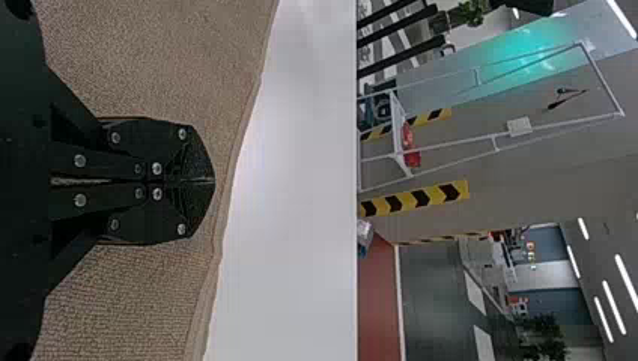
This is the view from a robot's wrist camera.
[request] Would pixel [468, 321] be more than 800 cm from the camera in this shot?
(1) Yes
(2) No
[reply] (2) No
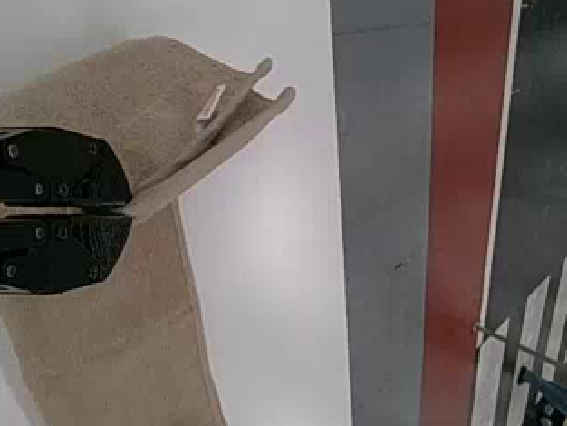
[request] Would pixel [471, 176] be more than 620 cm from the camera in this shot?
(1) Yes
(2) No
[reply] (2) No
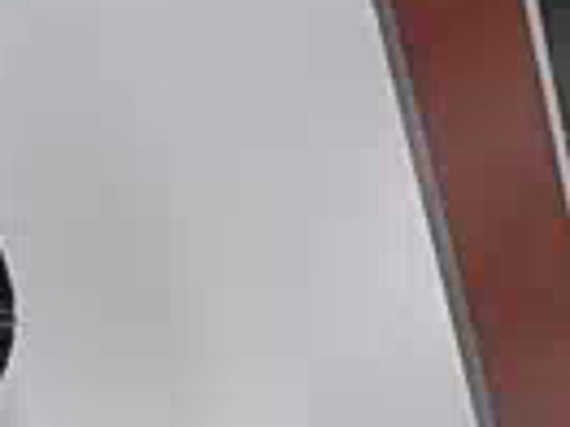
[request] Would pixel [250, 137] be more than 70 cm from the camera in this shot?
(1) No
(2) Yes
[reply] (1) No
